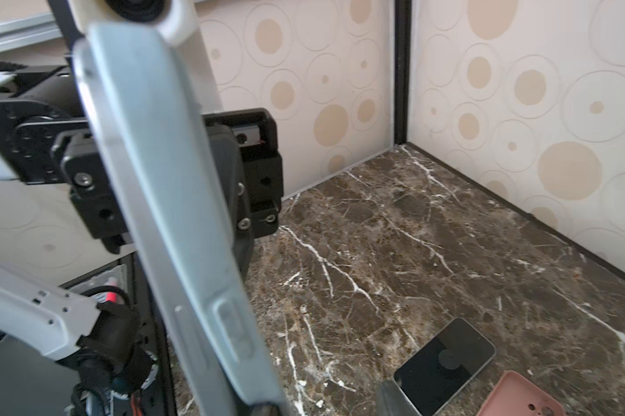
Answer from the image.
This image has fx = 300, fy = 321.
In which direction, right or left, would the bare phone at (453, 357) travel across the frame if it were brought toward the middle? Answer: left
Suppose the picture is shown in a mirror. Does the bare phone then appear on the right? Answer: no
